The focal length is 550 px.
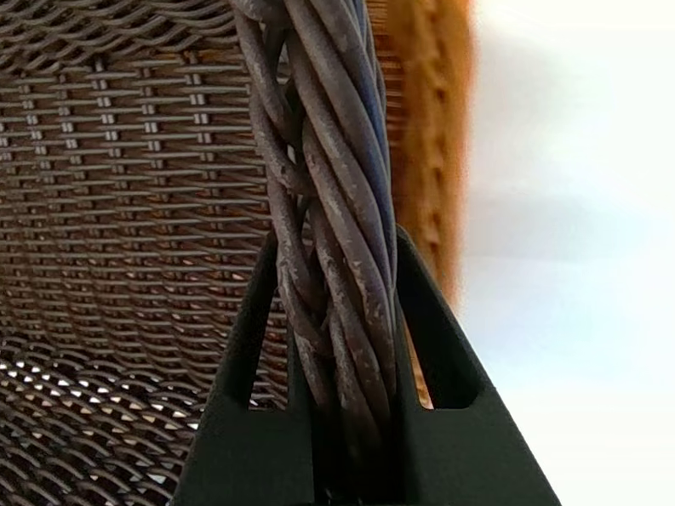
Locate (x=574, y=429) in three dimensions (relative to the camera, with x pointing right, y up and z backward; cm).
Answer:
(13.6, -10.3, -33.4)

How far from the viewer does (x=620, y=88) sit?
27.0 cm

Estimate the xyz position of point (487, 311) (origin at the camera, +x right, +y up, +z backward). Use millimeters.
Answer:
(85, -34, -329)

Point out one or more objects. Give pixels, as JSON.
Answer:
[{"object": "orange basket", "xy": [427, 120]}]

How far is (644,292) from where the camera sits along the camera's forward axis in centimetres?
29.6

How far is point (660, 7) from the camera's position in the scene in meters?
0.255

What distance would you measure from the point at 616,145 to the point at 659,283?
0.241ft

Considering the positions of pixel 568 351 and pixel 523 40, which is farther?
pixel 568 351

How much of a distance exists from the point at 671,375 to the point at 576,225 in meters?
0.094

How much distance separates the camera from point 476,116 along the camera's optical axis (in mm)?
295

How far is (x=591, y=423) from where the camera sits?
0.329 meters

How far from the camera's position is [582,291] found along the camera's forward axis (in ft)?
1.006

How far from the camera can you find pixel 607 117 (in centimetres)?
27.6

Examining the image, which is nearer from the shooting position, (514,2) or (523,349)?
(514,2)

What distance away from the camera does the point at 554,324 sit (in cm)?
31.7

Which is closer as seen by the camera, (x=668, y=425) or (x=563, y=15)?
(x=563, y=15)

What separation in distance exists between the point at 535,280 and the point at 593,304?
31 millimetres

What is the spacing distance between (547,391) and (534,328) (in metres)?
0.041
